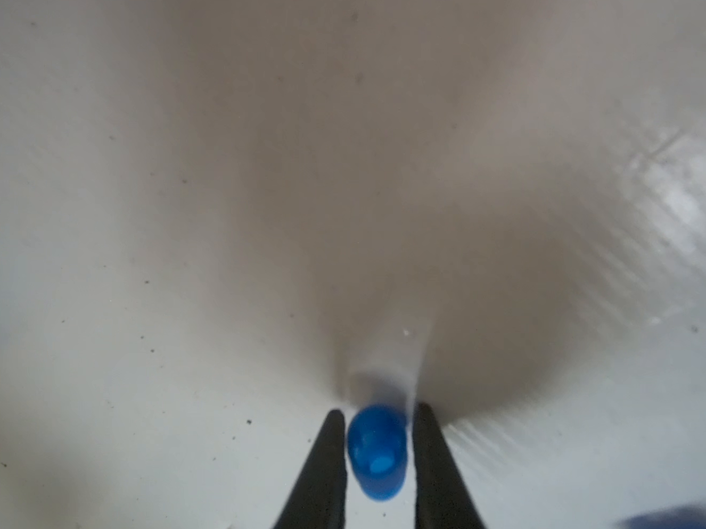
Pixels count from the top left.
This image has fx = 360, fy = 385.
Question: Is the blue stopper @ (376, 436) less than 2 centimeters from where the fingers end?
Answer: yes

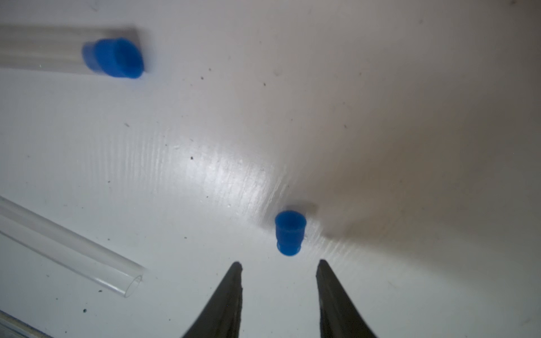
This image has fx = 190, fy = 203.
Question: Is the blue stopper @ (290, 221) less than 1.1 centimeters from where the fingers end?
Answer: no

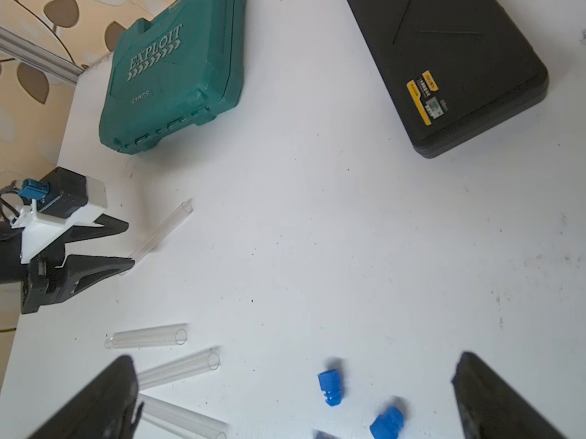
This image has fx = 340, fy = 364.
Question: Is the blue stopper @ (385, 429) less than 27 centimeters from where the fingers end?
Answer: yes

